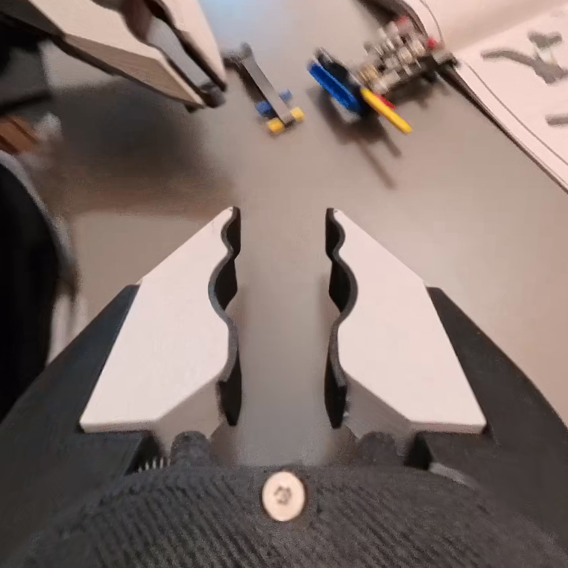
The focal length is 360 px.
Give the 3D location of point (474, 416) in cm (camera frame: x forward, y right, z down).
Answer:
(6.7, 3.3, 2.2)

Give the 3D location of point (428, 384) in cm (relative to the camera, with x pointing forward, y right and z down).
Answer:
(7.1, 2.7, 1.8)

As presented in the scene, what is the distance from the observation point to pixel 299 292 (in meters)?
0.179

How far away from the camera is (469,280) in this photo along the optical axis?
0.541 ft

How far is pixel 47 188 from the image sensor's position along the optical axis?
0.317 metres

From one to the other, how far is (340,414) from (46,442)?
54mm

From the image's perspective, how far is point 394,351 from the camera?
0.253ft

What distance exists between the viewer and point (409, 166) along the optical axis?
0.193 metres

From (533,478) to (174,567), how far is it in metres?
0.053

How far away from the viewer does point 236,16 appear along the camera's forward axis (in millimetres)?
275

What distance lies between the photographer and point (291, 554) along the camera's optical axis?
49 millimetres

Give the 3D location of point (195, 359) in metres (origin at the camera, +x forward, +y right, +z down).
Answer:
(0.075, -0.018, 0.014)

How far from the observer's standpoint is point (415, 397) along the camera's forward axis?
0.228 ft

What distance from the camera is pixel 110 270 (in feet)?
0.674

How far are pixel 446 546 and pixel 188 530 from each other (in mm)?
32
